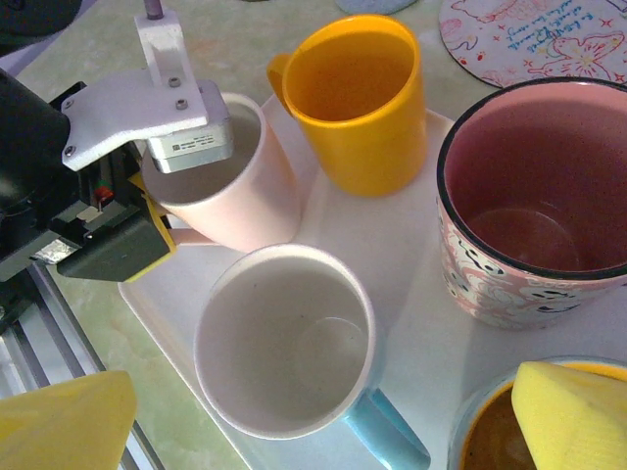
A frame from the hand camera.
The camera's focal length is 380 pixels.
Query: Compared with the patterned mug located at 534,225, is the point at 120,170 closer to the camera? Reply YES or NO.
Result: YES.
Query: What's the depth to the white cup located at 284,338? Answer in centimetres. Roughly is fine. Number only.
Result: 25
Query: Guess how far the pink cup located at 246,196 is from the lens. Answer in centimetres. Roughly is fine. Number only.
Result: 21
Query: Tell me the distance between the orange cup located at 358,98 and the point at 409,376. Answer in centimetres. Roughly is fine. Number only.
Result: 20
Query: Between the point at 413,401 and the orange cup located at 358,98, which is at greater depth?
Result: orange cup located at 358,98
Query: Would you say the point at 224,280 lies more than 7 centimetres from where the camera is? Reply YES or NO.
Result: YES.
